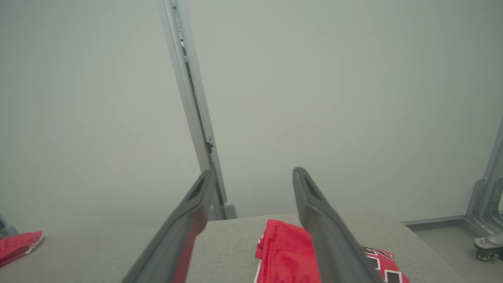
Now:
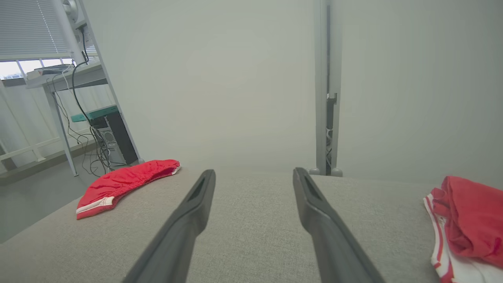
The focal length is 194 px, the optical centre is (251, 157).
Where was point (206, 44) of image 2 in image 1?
[69, 94]
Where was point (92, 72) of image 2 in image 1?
out of view
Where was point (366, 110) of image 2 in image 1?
[239, 149]
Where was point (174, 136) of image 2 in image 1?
[47, 193]
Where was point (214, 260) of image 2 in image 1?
out of view
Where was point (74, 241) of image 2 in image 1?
out of view
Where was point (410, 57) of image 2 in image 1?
[261, 106]
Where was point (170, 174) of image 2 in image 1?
[23, 255]
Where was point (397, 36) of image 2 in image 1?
[248, 90]
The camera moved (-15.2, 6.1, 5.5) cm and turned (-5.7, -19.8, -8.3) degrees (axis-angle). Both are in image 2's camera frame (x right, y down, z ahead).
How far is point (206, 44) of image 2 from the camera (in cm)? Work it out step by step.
Match in image 1: (69, 94)
Lens distortion: too large to triangulate
Estimated depth: about 67.5 cm
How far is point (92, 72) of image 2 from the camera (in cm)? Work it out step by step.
Match in image 1: out of view, so can't triangulate
Estimated depth: about 106.3 cm
